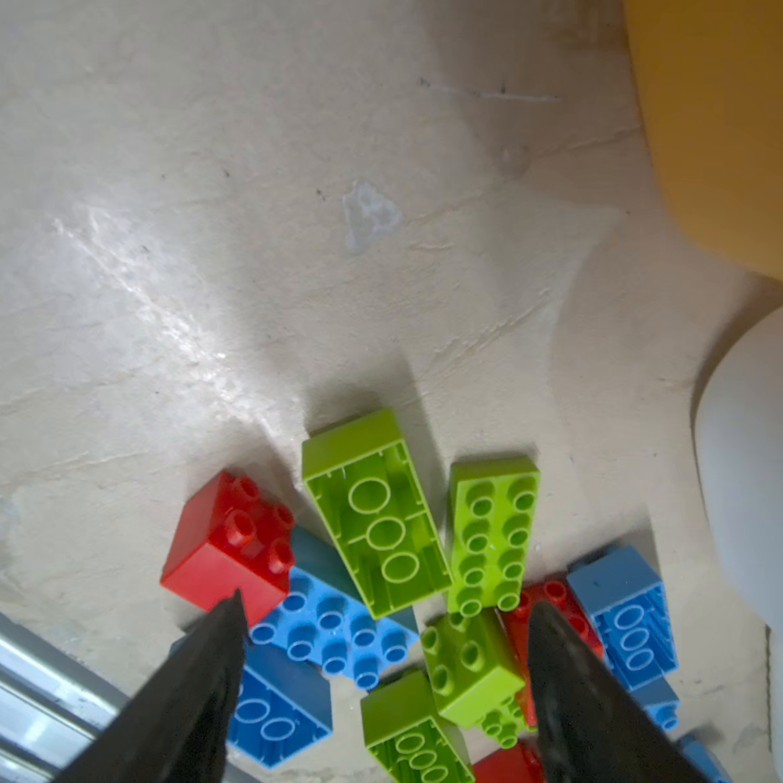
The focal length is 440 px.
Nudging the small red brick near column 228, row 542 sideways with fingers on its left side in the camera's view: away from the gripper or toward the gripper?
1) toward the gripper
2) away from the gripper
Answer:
1)
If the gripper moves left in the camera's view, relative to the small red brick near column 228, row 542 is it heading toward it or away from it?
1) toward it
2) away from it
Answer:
1)
